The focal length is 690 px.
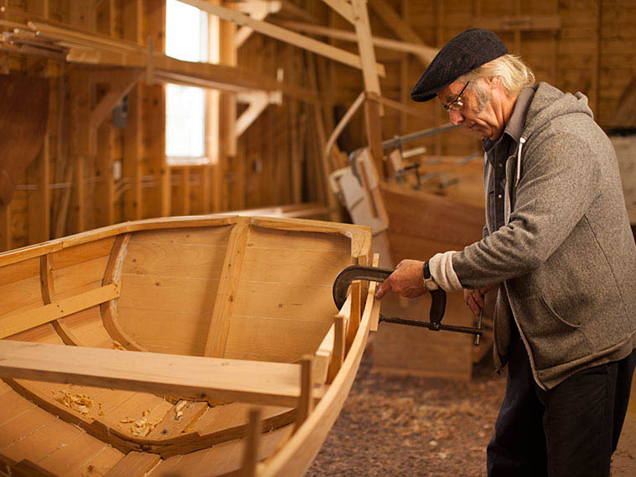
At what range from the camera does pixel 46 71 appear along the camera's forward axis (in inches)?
161

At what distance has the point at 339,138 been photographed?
28.6ft

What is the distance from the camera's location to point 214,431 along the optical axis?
2.39 metres

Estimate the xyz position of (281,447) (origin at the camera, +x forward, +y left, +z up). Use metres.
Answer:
(1.38, 0.07, -0.42)

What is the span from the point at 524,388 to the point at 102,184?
135 inches

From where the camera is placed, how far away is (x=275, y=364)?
1.82 metres

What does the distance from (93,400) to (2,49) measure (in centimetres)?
187

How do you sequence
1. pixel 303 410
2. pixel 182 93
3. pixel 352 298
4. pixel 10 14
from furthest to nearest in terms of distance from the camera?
1. pixel 182 93
2. pixel 10 14
3. pixel 352 298
4. pixel 303 410

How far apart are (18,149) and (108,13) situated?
4.58ft

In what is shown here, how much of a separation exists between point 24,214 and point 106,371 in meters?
2.72

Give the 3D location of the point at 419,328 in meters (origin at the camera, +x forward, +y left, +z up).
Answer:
(4.94, -0.72, -0.64)

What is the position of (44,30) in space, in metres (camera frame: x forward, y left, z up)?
(3.27, 1.31, 1.00)

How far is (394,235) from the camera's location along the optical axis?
14.9 feet

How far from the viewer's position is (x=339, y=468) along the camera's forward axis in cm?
345

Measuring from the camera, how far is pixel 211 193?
6.49 m

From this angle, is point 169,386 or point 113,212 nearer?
point 169,386

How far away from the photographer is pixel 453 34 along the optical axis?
8719 mm

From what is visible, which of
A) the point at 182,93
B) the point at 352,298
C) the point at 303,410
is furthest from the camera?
the point at 182,93

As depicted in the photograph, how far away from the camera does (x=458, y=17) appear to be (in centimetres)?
859

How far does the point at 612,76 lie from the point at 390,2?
280cm

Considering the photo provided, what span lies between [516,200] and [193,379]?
0.96 metres

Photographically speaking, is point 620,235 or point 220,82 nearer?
point 620,235
